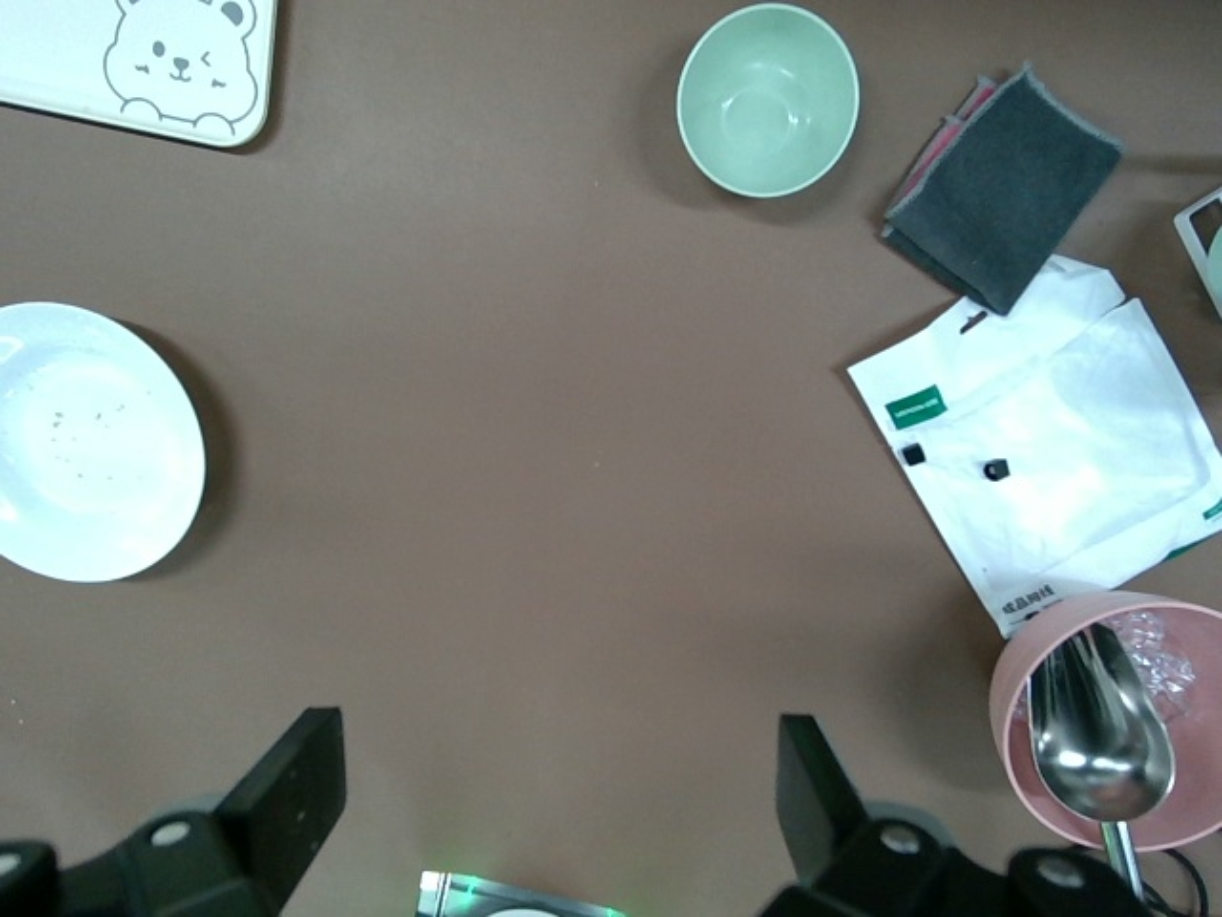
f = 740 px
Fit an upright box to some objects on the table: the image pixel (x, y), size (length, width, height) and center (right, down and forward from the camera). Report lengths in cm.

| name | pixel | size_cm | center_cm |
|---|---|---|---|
| dark gray cloth | [997, 203] | [14.6, 11.3, 1.6] | [28.3, -19.3, 53.4] |

